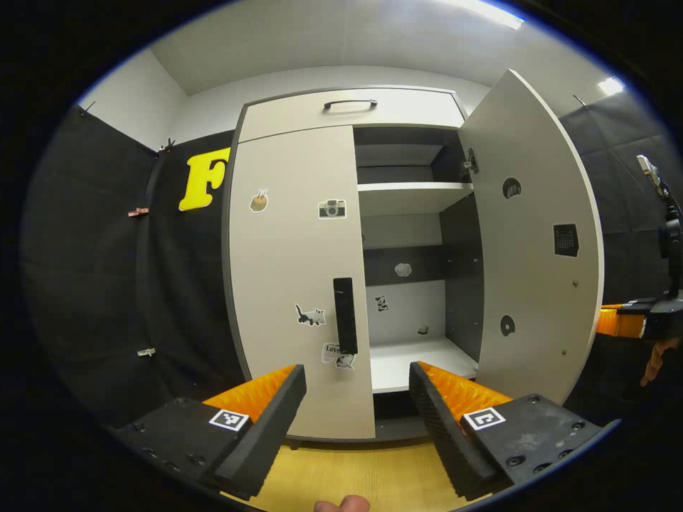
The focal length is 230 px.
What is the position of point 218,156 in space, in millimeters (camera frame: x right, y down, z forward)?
(-559, -504, 822)

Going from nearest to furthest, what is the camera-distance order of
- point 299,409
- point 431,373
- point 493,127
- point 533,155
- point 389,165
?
1. point 431,373
2. point 533,155
3. point 493,127
4. point 299,409
5. point 389,165

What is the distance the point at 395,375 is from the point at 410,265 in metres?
0.37

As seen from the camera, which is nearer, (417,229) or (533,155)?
(533,155)

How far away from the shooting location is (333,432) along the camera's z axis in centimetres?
38.3

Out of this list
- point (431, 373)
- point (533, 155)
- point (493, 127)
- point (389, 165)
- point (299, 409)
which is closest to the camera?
point (431, 373)

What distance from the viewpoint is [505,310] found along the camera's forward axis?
30.4 cm

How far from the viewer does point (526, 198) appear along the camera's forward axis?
0.768ft

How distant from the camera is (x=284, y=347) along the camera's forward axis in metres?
0.39

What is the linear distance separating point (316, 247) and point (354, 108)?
36.1 centimetres

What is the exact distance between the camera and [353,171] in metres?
0.39

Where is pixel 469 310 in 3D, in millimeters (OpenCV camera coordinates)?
(308, 149, 471)

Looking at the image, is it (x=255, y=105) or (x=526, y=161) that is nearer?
(x=526, y=161)

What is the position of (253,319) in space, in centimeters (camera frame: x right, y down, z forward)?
(-17.0, 13.7, 39.8)

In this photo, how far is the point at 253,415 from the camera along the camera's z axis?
7.5 centimetres

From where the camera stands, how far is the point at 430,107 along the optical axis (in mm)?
384

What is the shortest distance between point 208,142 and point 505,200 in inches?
46.42

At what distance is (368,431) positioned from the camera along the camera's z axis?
1.234 feet

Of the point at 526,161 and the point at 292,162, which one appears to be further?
the point at 292,162

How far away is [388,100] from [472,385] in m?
0.58

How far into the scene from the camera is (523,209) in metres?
0.25

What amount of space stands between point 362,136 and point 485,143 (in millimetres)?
271

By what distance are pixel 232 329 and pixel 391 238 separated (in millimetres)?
524
